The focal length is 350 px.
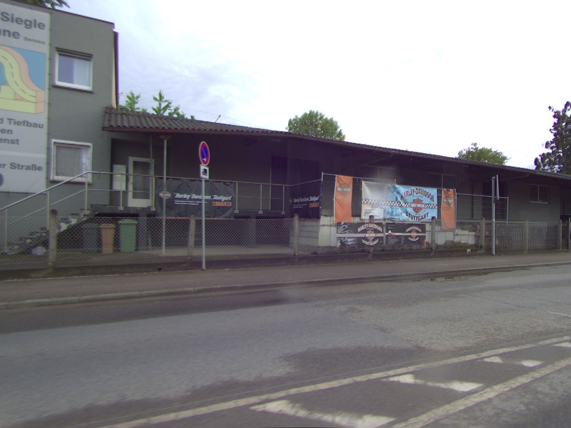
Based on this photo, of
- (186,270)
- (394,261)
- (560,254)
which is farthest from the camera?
(560,254)

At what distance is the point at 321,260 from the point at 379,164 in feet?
32.1

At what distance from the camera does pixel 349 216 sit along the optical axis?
13062 millimetres

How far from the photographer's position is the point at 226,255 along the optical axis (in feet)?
36.8

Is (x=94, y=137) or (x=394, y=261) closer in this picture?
(x=394, y=261)

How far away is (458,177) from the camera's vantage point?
2164 cm

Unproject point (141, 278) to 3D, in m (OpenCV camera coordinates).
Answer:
(-3.20, 1.38, 8.00)

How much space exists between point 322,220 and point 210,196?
431 cm

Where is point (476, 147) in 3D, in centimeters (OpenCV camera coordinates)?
(3256, -1094, 5810)

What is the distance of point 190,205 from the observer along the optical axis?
13.1 metres

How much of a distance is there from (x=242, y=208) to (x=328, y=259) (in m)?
4.34

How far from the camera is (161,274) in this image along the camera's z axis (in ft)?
28.0

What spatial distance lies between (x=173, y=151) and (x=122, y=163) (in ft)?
6.39

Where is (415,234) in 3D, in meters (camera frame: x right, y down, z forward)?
(4.91, 0.75, 13.01)

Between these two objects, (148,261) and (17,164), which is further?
(17,164)

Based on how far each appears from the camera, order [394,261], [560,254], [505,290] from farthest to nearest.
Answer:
1. [560,254]
2. [394,261]
3. [505,290]

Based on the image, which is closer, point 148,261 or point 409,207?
point 148,261

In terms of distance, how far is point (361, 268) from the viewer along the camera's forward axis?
394 inches

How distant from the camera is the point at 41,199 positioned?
1257 cm

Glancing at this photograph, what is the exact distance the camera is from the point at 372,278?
9.28m

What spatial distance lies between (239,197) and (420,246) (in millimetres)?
7775

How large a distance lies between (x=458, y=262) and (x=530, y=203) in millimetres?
18368

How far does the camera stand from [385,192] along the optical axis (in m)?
13.8
